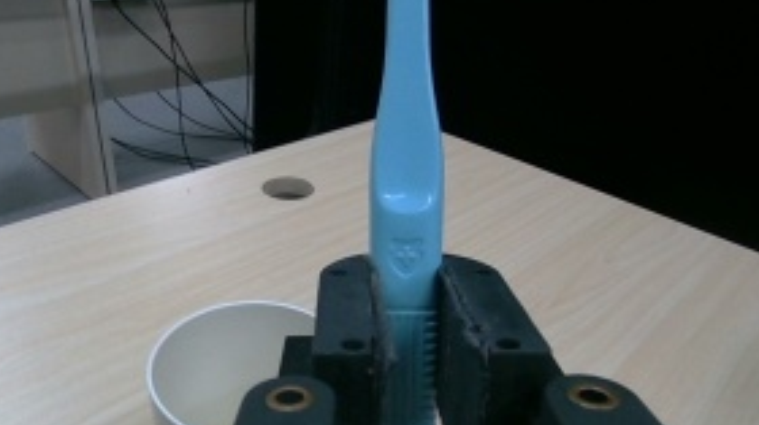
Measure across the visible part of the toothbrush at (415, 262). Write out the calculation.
Real size ≈ 1.0 cm
Edges: (375, 262), (440, 262)
Size in pixels = 440 − 375 = 65 px
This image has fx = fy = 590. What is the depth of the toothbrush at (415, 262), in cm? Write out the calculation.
Depth = focal length × real size / size in pixels = 590 × 1.0 / 65 = 9.1 cm
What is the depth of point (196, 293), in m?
0.41
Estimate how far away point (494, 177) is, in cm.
62.8
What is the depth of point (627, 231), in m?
0.55
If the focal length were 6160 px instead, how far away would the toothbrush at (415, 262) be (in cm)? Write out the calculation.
Depth = focal length × real size / size in pixels = 6160 × 1.0 / 65 = 94.8 cm
